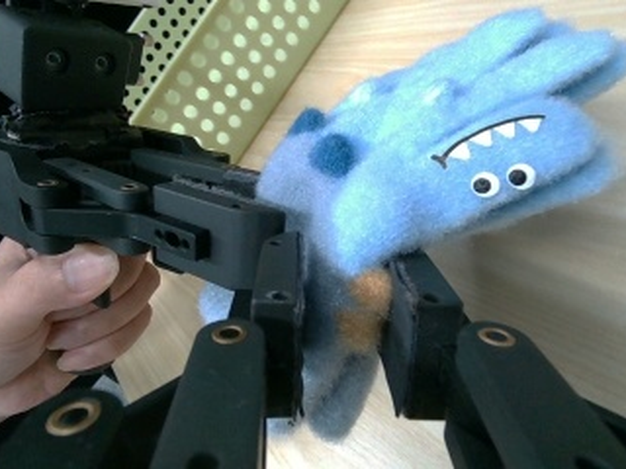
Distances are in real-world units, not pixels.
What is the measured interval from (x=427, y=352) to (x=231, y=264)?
5.8cm

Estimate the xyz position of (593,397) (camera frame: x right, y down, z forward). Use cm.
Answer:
(8.2, 4.8, 12.7)

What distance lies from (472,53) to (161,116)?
22.3 cm

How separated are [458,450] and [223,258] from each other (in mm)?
71

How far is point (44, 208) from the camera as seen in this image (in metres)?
0.117

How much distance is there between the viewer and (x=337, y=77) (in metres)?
0.293

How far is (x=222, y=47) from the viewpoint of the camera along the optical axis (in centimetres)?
28.3

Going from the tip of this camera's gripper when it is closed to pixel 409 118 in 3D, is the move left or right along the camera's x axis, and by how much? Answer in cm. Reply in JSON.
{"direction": "right", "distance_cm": 1.9}

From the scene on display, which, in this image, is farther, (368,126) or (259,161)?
(259,161)

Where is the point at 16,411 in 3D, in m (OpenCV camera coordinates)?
(-0.128, 0.077, 0.177)

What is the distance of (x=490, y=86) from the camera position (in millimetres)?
95

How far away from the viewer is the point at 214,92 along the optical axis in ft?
0.953

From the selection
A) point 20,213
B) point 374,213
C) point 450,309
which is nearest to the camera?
point 450,309

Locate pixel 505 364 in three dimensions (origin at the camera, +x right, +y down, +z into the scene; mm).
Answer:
(27, 18, 60)

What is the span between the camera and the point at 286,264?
82mm

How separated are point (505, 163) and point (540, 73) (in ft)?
0.077

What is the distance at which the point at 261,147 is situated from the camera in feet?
1.033

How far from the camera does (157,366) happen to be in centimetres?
27.6

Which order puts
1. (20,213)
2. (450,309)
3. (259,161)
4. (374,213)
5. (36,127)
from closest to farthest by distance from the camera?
1. (450,309)
2. (374,213)
3. (20,213)
4. (36,127)
5. (259,161)

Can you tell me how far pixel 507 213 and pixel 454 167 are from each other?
0.015m

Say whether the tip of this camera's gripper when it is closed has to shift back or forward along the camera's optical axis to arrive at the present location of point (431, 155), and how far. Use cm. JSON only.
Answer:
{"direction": "back", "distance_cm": 1.9}

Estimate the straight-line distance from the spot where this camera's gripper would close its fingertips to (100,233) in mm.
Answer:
66

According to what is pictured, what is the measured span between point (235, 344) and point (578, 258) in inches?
5.17

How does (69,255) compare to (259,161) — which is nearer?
(69,255)

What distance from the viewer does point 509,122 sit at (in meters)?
0.087

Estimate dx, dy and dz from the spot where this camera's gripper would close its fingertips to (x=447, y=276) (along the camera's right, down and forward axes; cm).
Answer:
(5.0, 1.0, 6.1)

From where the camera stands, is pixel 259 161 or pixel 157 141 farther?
pixel 259 161
